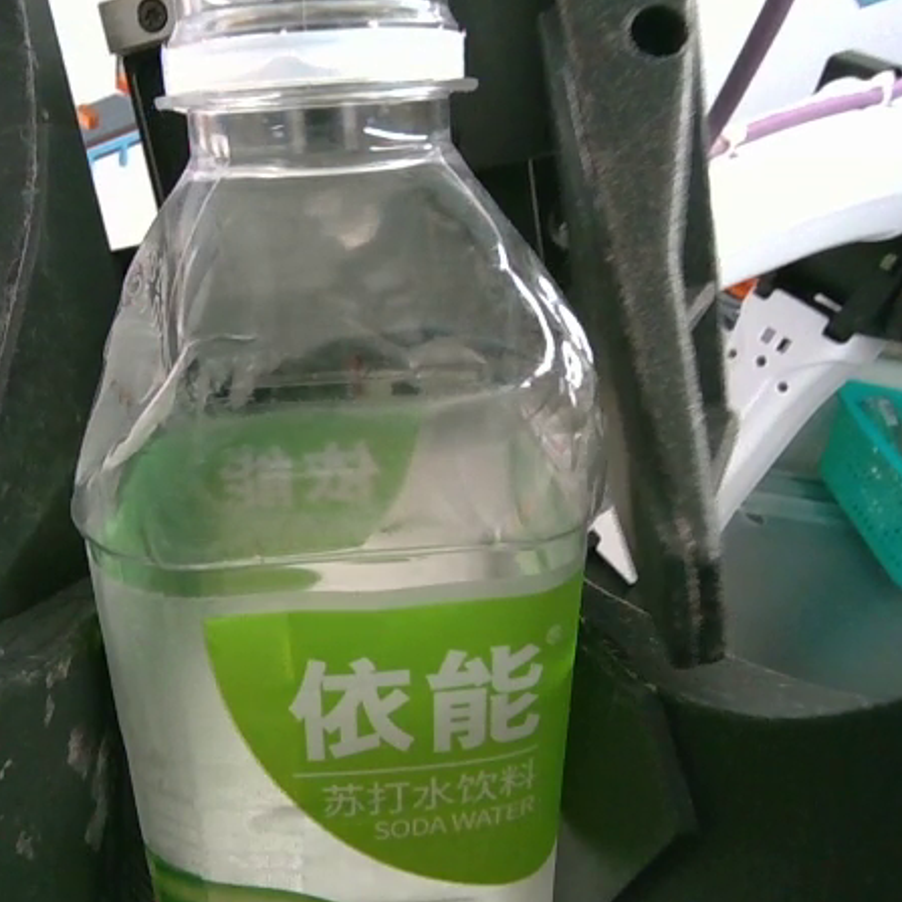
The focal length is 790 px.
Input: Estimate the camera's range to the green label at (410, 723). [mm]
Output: approx. 81 mm
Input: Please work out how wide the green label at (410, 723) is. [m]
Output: approx. 0.035 m
